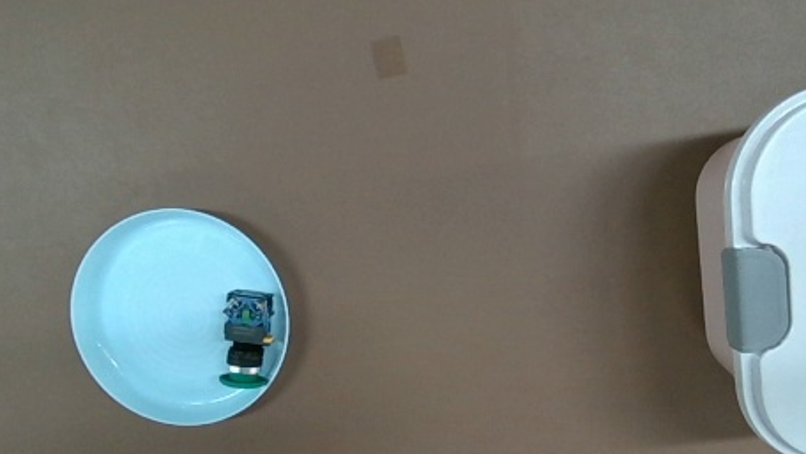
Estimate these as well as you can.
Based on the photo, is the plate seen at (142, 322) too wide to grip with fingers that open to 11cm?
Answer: Yep
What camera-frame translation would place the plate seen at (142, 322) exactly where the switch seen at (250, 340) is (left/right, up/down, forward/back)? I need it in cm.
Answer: Right by 10.3cm, down by 1.4cm, back by 3.7cm
